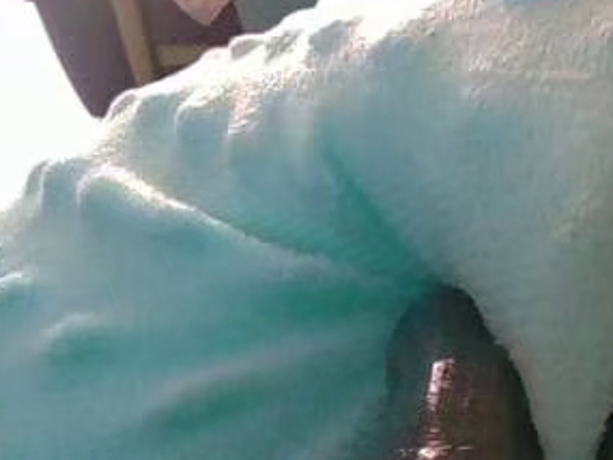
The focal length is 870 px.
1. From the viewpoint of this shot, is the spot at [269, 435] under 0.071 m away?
no
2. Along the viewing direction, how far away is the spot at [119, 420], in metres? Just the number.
0.099
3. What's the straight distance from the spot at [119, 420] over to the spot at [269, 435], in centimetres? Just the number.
1.7
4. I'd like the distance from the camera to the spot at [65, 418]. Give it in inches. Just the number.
4.0
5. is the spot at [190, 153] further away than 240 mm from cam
no
